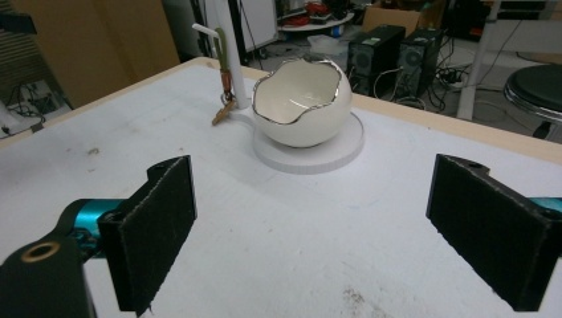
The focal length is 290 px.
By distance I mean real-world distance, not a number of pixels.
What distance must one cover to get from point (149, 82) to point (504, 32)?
1.752 m

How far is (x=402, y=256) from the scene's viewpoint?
10.84 inches

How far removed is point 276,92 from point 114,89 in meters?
1.829

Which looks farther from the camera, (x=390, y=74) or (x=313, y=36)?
(x=313, y=36)

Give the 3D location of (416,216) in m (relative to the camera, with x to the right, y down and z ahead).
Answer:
(0.147, 0.063, 0.310)

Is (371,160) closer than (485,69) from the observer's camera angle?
Yes

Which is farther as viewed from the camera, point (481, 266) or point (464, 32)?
point (464, 32)

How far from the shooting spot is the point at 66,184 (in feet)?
1.361

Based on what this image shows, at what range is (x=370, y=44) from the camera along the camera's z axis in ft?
5.142

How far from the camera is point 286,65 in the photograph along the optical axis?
0.421 meters

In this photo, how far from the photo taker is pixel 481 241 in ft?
0.253

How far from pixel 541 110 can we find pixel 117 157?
3.555 feet

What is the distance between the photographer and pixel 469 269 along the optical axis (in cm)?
25.8

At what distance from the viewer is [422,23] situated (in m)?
2.246

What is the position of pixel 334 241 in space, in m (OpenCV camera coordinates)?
(0.055, 0.086, 0.296)

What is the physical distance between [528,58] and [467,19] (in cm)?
63.3

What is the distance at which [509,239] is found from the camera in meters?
0.068
